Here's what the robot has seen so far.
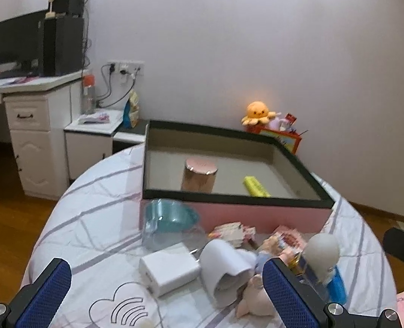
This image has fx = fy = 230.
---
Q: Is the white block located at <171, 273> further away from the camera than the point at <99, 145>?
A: No.
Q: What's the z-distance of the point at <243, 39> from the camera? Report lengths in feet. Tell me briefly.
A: Roughly 4.3 ft from the viewpoint.
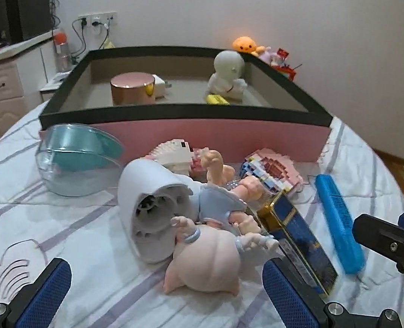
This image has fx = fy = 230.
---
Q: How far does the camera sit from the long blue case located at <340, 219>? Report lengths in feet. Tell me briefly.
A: Estimated at 0.6 ft.
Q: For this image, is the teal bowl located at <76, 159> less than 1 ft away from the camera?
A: Yes.
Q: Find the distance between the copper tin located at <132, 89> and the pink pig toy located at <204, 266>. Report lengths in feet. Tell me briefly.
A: It's about 0.6 ft.
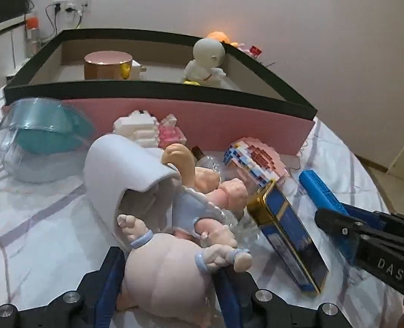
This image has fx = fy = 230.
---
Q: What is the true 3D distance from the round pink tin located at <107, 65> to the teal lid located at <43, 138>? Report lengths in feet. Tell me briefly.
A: It comes to 0.3 ft.
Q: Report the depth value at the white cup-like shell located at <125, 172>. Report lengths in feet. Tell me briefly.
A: Approximately 0.3 ft.
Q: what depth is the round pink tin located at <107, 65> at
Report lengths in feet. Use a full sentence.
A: The round pink tin located at <107, 65> sits about 0.6 ft away.
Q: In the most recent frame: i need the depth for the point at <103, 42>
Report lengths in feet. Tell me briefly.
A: It's roughly 1.0 ft from the lens.
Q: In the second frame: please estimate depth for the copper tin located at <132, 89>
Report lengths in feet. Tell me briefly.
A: 0.7 ft from the camera.
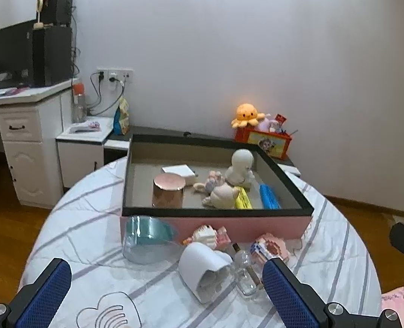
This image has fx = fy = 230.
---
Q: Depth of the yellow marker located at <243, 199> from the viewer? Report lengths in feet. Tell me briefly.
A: The depth is 1.3 ft.
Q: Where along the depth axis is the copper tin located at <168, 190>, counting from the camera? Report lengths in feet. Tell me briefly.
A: Around 1.0 ft.
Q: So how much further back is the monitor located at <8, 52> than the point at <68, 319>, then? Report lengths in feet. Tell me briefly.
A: Around 2.8 ft, I think.
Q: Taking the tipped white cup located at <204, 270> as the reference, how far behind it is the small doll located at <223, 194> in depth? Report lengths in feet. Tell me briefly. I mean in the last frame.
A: 0.4 ft farther.
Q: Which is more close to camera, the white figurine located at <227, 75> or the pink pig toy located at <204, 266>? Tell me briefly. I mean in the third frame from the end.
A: I'd say the pink pig toy.
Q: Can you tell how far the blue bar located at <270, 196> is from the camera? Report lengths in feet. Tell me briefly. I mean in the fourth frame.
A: 1.3 ft from the camera.
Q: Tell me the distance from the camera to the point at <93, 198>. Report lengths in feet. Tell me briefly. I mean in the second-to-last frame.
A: Looks like 0.4 ft.
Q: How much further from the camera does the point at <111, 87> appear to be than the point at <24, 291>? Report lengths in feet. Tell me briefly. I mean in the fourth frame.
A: It's 4.4 ft farther away.
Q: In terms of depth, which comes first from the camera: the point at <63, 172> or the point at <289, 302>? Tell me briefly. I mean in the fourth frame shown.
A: Going with the point at <289, 302>.
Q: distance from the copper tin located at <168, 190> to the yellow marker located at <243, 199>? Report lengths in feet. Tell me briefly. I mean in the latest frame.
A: Looks like 0.5 ft.
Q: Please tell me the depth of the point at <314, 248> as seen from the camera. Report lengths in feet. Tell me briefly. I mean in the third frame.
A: Estimated at 0.4 ft.
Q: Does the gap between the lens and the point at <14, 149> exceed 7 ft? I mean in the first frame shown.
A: No.
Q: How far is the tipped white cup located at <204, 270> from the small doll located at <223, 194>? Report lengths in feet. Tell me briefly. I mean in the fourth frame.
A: Just about 0.5 ft.
